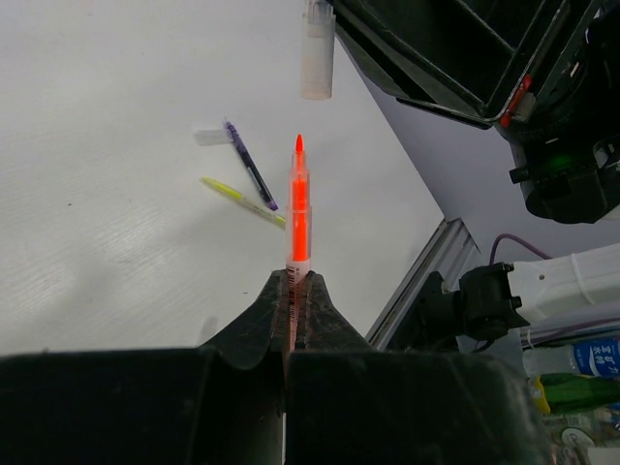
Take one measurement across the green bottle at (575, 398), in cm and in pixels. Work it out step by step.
Real size ≈ 6.3 cm
Endpoints: (575, 374), (575, 412)
Size in the image = 412 - 374 = 38 px
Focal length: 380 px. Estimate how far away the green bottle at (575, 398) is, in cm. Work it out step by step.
Depth = focal length * real size / size in the image = 380 * 6.3 / 38 = 63.0 cm
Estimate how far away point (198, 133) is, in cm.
40.7
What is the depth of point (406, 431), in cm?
3.0
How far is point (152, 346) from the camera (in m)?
0.30
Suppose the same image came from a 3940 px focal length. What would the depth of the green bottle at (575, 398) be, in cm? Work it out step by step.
Depth = focal length * real size / size in the image = 3940 * 6.3 / 38 = 653.2 cm
